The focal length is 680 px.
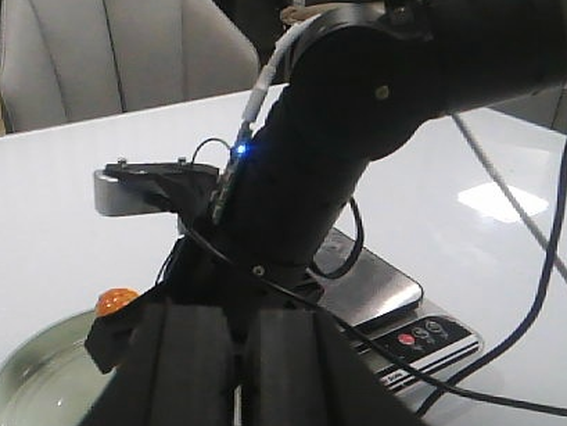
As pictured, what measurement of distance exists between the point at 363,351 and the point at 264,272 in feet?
0.59

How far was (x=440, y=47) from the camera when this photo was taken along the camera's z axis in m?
0.30

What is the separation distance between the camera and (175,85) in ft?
4.23

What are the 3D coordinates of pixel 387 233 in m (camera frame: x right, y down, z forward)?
(0.105, 0.021, 0.702)

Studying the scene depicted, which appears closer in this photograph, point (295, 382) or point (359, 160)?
point (295, 382)

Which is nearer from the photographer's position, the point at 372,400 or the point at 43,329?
the point at 372,400

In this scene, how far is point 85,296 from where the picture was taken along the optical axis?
0.58m

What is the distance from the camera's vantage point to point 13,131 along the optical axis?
1076 millimetres

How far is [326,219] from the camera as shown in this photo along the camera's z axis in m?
0.34

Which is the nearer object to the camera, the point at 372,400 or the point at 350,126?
the point at 372,400

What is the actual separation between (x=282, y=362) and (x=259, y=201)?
9.04 inches

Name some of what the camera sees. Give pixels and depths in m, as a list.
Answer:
- plate (32,412): 0.438 m

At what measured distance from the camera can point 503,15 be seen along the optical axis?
0.963 feet

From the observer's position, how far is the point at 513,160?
0.88 m

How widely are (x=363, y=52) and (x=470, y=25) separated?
4.6cm

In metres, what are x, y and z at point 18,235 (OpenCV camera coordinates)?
(-0.262, 0.022, 0.660)

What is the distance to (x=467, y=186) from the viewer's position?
2.656 ft

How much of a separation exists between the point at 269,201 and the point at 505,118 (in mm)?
778
